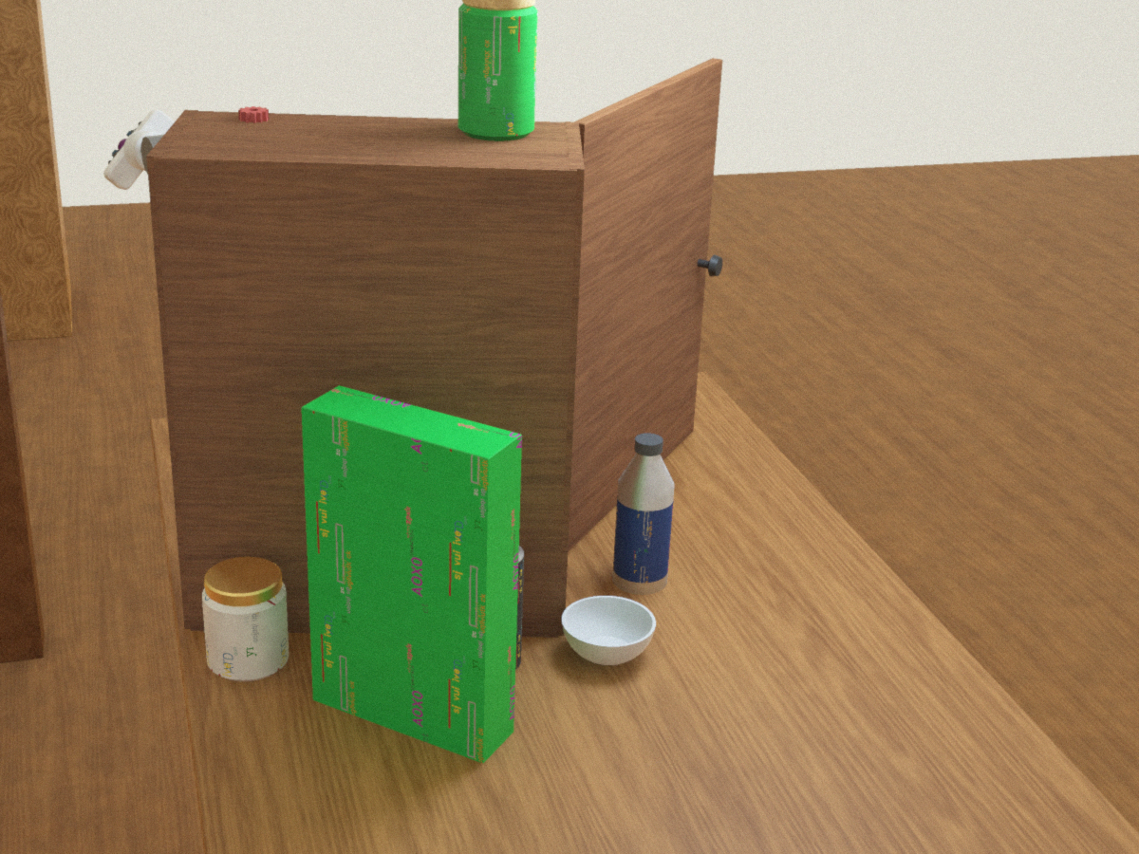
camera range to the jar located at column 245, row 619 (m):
1.48
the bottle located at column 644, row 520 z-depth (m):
1.66
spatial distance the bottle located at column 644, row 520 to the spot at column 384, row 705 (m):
0.36
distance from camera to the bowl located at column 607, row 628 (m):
1.62
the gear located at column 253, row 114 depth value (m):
1.51
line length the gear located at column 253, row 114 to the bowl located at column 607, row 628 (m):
0.63
